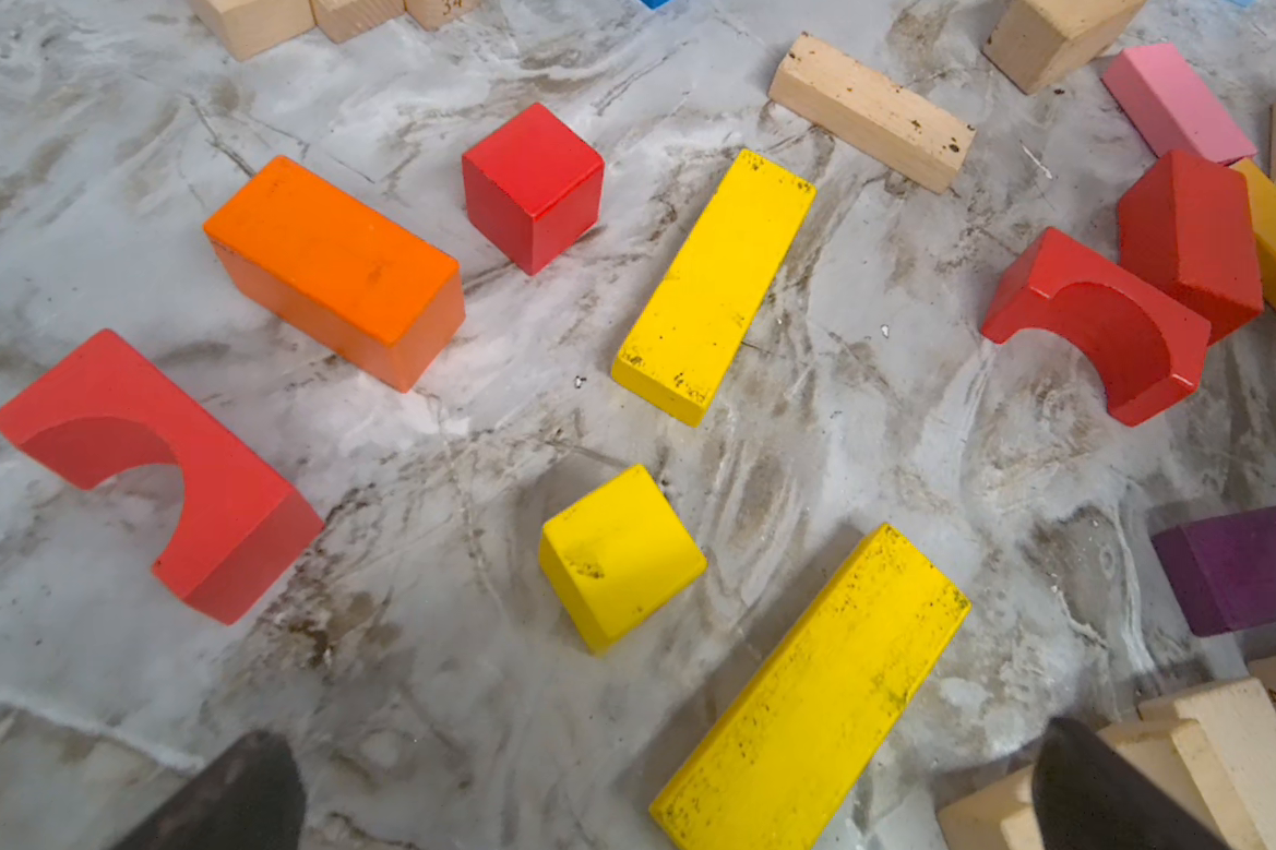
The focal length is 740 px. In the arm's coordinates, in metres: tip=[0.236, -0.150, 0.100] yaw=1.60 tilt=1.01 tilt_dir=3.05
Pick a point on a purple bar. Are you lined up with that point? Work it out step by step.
Purple bar: pixel (1273, 563)
Where the gripper would land if lowered vertically: (600, 777)
Offset right in the image ≈ 0.188 m
Offset up in the image ≈ 0.050 m
Image right, in the arm's axes = (cos(yaw), sin(yaw)) = (cos(1.60), sin(1.60)) = (-0.029, 1.000)
Image up, in the arm's axes = (-sin(yaw), cos(yaw)) = (-1.000, -0.029)
Move = offset right × image right + offset up × image up = 0.188 × (-0.029, 1.000) + 0.050 × (-1.000, -0.029) = (-0.055, 0.187) m
Target = tip + move = (0.236, -0.150) + (-0.055, 0.187) = (0.181, 0.037) m
Distance to move = √((-0.055)² + 0.187²) = 0.195 m
Lined up (within 0.02 m)? 0.195 ≥ 0.02, so no
